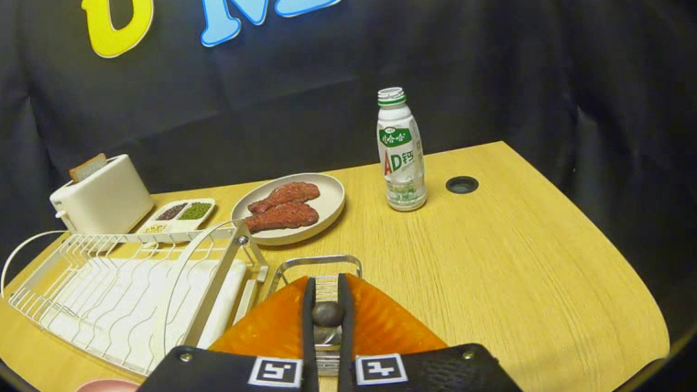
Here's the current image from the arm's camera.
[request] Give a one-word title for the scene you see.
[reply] Tabletop
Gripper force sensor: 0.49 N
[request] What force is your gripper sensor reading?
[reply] My gripper force sensor is reading 0.49 N.
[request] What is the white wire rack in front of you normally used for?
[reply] It is normally used for holding dishes while they drain and dry.
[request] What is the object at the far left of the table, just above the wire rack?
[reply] A white toaster
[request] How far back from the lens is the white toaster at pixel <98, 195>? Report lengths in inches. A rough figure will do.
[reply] 17 inches
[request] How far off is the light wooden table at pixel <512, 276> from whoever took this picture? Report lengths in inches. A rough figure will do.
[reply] 10 inches
